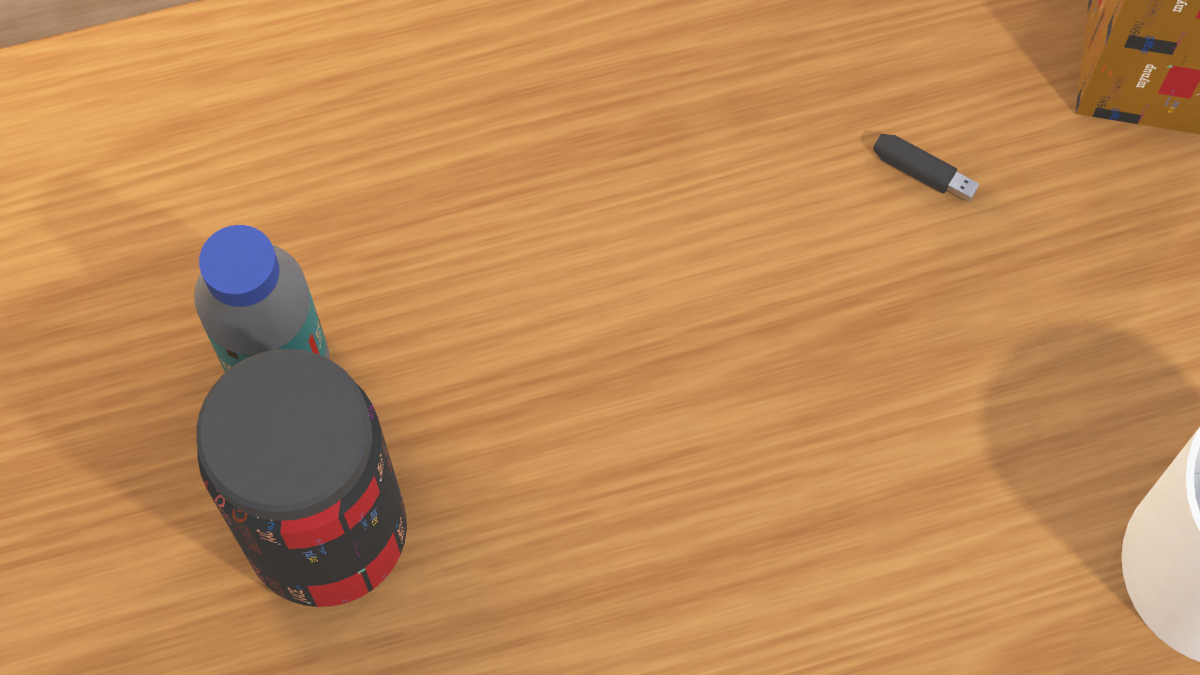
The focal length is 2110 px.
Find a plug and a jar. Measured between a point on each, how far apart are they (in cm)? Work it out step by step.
Plug: at (923, 166), depth ≈ 95.8 cm
Jar: at (302, 476), depth ≈ 77.6 cm
Difference in the image plane ≈ 28.7 cm
Depth difference = 95.8 - 77.6 = 18.2 cm
Straight-line distance = sqrt(difference in the image plane^2 + depth difference^2) = sqrt(28.7^2 + 18.2^2) = 34.0 cm
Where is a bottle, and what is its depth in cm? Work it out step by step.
Location: (254, 297)
Edge pixels: (200, 318), (306, 283)
Span in the image = sqrt((306 - 200)^2 + (318 - 283)^2) = 112 px
Real span ≈ 4.5 cm
Depth = focal length * real span / span in the image = 2110 * 4.5 / 112 = 84.8 cm
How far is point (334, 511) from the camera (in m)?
0.79
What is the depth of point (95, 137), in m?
0.98
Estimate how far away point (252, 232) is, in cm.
83.9
